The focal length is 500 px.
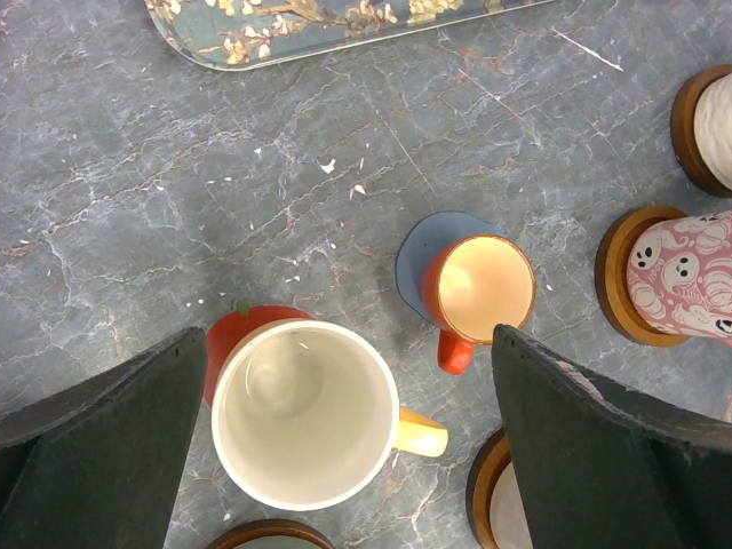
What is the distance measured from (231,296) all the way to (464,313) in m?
0.142

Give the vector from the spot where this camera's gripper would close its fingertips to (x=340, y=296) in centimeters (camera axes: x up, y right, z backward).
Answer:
(0.4, -1.1, -17.4)

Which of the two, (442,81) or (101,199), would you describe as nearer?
(101,199)

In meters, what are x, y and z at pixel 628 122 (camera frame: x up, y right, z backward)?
(0.120, 0.207, -0.394)

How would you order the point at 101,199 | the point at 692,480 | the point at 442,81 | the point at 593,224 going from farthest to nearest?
the point at 593,224 → the point at 442,81 → the point at 101,199 → the point at 692,480

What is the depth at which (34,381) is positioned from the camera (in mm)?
271

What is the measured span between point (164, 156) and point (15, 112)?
3.26 inches

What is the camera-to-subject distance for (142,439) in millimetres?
102

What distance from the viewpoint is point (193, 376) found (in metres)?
0.134

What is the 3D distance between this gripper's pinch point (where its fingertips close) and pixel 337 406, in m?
0.136

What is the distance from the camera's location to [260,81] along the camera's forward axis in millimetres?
314

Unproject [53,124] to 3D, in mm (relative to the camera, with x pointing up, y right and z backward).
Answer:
(87, -181, -279)

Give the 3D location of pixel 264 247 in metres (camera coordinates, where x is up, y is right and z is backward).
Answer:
(0.017, -0.064, -0.311)

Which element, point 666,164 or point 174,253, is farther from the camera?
point 666,164

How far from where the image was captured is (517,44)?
368 mm

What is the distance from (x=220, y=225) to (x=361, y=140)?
4.31 inches

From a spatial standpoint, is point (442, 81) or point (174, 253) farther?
point (442, 81)

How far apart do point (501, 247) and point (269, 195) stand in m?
0.147

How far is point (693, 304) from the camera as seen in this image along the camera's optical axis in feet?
1.056

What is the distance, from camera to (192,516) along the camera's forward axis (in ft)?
0.958

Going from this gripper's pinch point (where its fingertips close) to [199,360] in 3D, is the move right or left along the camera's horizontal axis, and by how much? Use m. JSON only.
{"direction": "left", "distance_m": 0.042}

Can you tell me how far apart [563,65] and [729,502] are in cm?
38.8

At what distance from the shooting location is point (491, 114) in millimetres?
360

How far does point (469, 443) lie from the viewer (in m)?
0.345

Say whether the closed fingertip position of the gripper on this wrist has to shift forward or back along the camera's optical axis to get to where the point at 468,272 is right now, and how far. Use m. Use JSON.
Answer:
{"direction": "forward", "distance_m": 0.155}

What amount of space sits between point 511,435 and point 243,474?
0.123 m

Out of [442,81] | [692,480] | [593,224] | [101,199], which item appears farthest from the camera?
[593,224]
